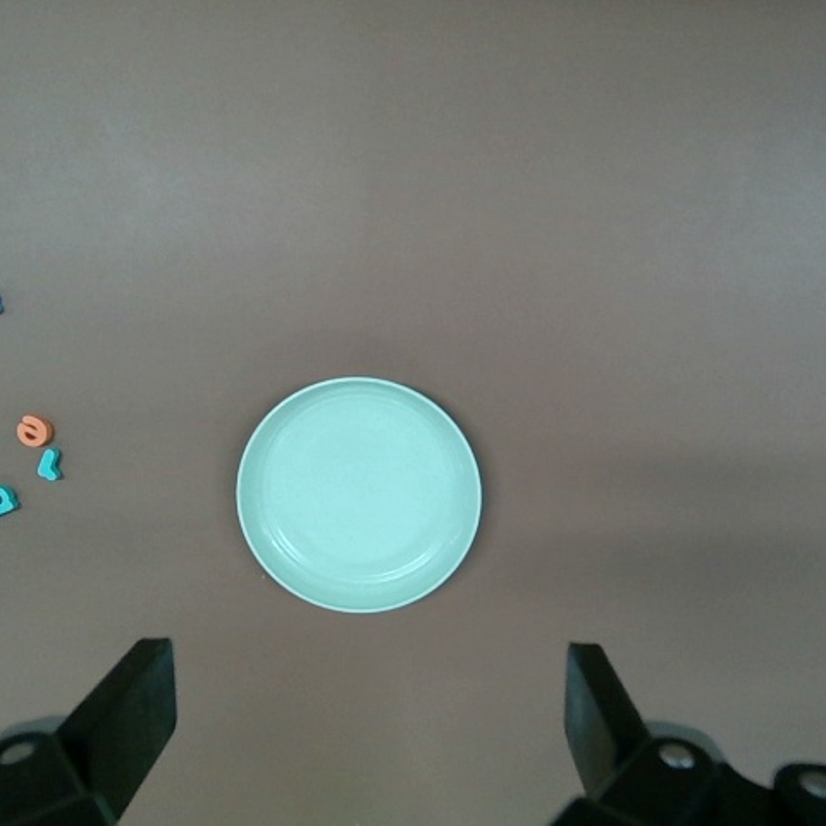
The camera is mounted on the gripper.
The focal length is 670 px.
Give me the range from the camera to the green plate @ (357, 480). I need it in millimetres. Leave out the unit.

557

In order to align with the green plate, should the arm translate left or right?

left

